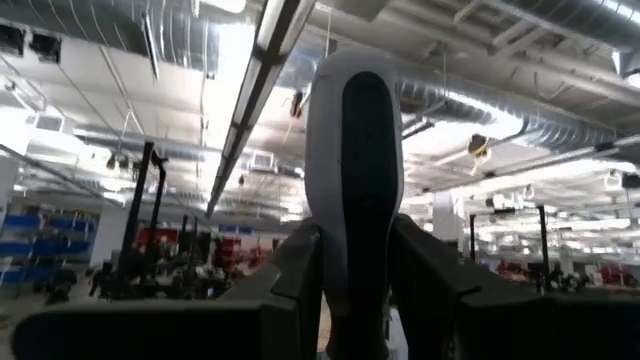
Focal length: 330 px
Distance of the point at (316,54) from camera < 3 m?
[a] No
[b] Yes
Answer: b
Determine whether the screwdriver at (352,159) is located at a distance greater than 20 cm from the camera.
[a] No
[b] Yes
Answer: a
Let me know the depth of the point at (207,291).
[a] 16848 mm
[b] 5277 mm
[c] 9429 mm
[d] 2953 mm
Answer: d
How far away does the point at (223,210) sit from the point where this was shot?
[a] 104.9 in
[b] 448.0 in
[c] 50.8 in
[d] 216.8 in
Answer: d
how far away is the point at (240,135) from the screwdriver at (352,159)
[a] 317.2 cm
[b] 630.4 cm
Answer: a
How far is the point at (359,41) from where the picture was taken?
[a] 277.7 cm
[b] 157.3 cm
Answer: a
